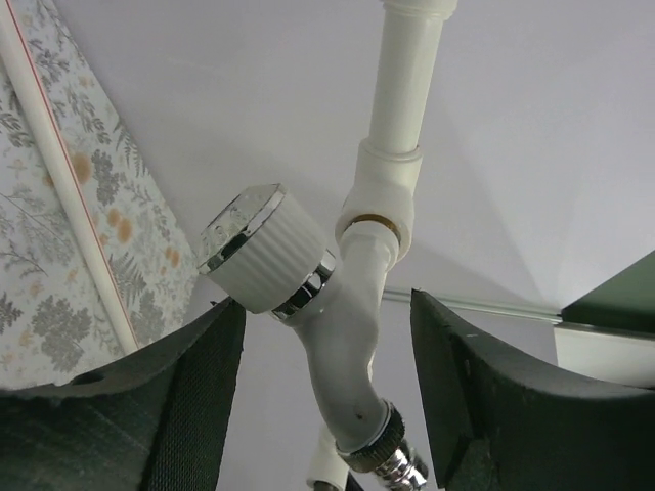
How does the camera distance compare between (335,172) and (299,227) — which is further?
(335,172)

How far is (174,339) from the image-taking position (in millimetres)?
97

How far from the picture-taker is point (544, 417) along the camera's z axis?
2.20 inches

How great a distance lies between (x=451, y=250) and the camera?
83.3 cm

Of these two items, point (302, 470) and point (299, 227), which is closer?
point (299, 227)

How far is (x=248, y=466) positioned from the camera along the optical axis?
33.92 inches

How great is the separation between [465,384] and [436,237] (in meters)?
0.73

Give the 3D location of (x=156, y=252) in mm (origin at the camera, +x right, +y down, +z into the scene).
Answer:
(-340, 11, 764)

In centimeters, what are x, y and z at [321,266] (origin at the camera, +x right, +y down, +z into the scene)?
(-0.4, 0.7, 13.7)

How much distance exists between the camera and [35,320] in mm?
481

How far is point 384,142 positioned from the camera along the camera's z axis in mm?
195

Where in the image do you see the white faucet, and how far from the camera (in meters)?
(343, 327), 0.144 meters

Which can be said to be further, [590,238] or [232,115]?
[590,238]

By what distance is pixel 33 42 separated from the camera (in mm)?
425

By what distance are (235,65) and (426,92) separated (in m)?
0.39

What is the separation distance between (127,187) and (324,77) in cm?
36.8

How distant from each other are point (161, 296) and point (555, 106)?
2.469 feet

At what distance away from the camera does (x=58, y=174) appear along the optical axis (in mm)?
482
